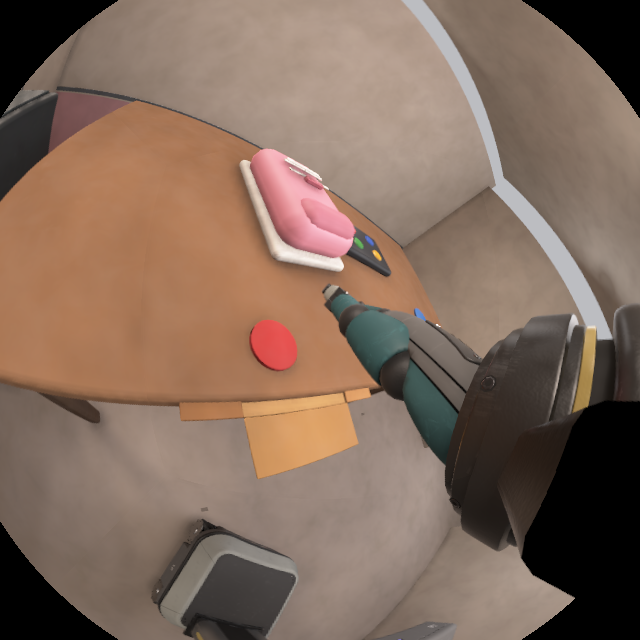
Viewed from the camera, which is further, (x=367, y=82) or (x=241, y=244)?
(x=367, y=82)

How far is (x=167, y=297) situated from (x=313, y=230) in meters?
0.216

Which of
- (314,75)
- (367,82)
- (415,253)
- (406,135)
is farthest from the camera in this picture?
(415,253)

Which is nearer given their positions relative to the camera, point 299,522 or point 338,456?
point 299,522

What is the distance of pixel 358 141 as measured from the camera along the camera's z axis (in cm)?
118.3

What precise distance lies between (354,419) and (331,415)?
4.250ft

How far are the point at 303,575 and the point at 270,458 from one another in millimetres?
1194

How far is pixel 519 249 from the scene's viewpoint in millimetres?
1424

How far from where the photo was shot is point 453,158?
1.339m

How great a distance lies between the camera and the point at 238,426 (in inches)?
35.30

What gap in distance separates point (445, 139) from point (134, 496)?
2.700 metres

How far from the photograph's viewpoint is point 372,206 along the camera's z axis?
1.749m

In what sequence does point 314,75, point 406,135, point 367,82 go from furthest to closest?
point 406,135
point 367,82
point 314,75

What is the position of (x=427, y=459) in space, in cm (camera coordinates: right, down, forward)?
(106.2, 137.8, 178.4)

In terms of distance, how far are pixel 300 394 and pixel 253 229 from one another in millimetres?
252

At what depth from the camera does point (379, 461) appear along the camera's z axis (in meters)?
1.362

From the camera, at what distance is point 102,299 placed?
132 mm

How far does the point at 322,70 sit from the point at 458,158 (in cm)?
132.4

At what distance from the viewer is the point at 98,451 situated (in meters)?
0.430

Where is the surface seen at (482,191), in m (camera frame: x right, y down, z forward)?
(1.689, -1.336, 1.677)

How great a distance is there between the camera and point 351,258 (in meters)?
0.534

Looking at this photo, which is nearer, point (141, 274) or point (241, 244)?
point (141, 274)

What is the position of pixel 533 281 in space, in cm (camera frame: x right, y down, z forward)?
(183.1, -33.0, 132.5)
